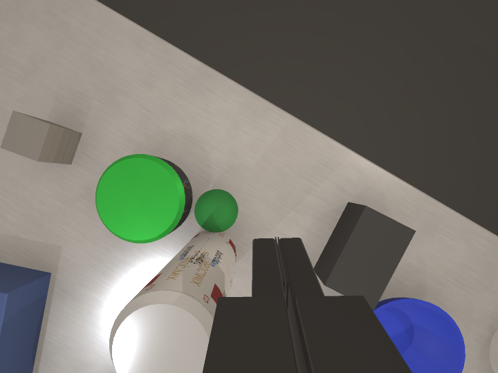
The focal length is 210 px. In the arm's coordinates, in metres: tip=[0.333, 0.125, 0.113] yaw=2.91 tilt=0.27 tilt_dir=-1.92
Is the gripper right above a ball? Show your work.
Ball: at (216, 211)
Where the gripper would land: (262, 215)
Gap right in the image ≈ -0.044 m
Gap up in the image ≈ 0.012 m
Image right, in the arm's axes = (cos(yaw), sin(yaw)) = (cos(2.91), sin(2.91)) = (-0.973, 0.230)
Image up, in the arm's axes = (-sin(yaw), cos(yaw)) = (-0.230, -0.973)
Move = gap right × image right + gap up × image up = -0.044 × (-0.973, 0.230) + 0.012 × (-0.230, -0.973) = (0.040, -0.022) m
New position = tip + move = (0.333, 0.125) + (0.040, -0.022) = (0.373, 0.103) m
Length of the move = √(0.040² + (-0.022)²) = 0.046 m
Lined up (within 0.02 m)? 0.046 ≥ 0.02, so no
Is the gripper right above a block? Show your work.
Block: at (362, 253)
Where the gripper would land: (262, 215)
Gap right in the image ≈ 0.091 m
Gap up in the image ≈ -0.032 m
Image right, in the arm's axes = (cos(yaw), sin(yaw)) = (cos(2.91), sin(2.91)) = (-0.973, 0.230)
Image up, in the arm's axes = (-sin(yaw), cos(yaw)) = (-0.230, -0.973)
Move = gap right × image right + gap up × image up = 0.091 × (-0.973, 0.230) + (-0.032) × (-0.230, -0.973) = (-0.081, 0.052) m
New position = tip + move = (0.333, 0.125) + (-0.081, 0.052) = (0.252, 0.177) m
Length of the move = √((-0.081)² + 0.052²) = 0.096 m
Lined up (within 0.02 m)? 0.096 ≥ 0.02, so no
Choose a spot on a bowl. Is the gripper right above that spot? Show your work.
Bowl: at (422, 335)
Where the gripper would land: (262, 215)
Gap right in the image ≈ 0.168 m
Gap up in the image ≈ -0.133 m
Image right, in the arm's axes = (cos(yaw), sin(yaw)) = (cos(2.91), sin(2.91)) = (-0.973, 0.230)
Image up, in the arm's axes = (-sin(yaw), cos(yaw)) = (-0.230, -0.973)
Move = gap right × image right + gap up × image up = 0.168 × (-0.973, 0.230) + (-0.133) × (-0.230, -0.973) = (-0.133, 0.168) m
New position = tip + move = (0.333, 0.125) + (-0.133, 0.168) = (0.200, 0.293) m
Length of the move = √((-0.133)² + 0.168²) = 0.214 m
Lined up (within 0.02 m)? 0.214 ≥ 0.02, so no
